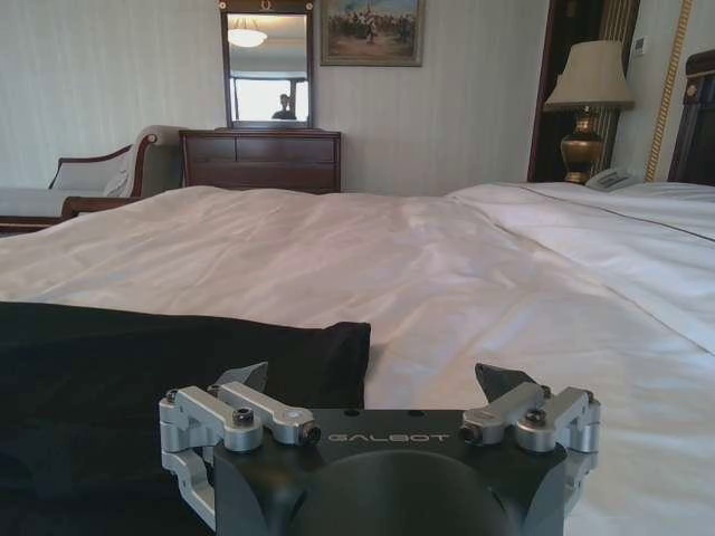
1. How far would I have to move to get from the point at (375,139) to the T-shirt seen at (169,370) in a straight line?
About 3.45 meters apart.
2. Need depth of the T-shirt seen at (169,370) from the camera.
Maybe 0.43 meters.
3. Can you see whether the point at (111,273) or the point at (558,173) is farther from the camera?
I think the point at (558,173).
4. Compared with the point at (673,69), is the point at (78,130) closer to the camera? True or false?
False.
5. I'd like the distance from the camera to the point at (278,96).
Estimated at 3.51 meters.
